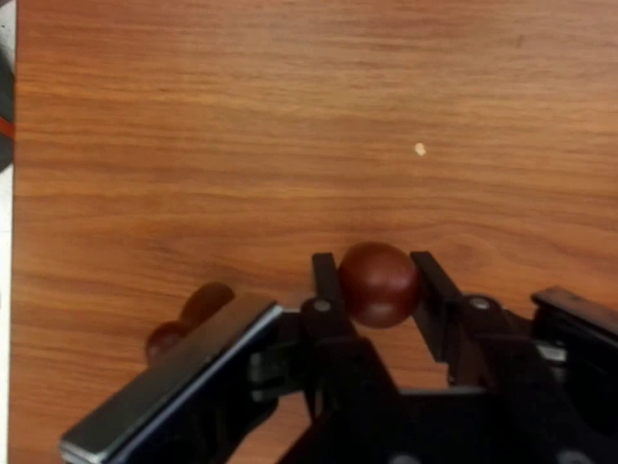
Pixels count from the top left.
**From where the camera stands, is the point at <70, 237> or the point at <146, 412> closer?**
the point at <146, 412>

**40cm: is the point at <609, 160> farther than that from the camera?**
no

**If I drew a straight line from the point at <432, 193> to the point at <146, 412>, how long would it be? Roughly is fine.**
16cm

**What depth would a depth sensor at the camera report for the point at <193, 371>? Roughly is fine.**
10cm

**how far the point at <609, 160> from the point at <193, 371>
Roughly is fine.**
20cm

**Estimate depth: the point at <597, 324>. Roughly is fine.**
11cm

